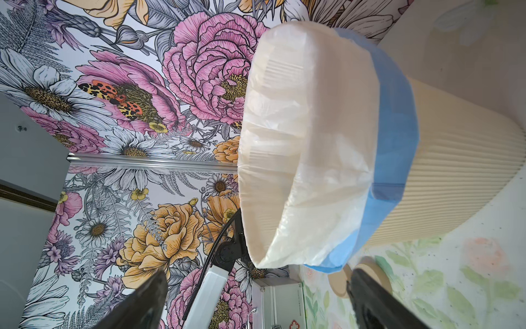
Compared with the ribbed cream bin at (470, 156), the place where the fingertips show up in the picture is lower.
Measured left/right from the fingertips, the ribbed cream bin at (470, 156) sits 220 mm to the right.
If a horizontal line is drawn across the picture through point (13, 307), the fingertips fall above it.
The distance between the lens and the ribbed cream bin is 192 mm.
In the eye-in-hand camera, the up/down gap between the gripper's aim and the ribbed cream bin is 15 mm up.
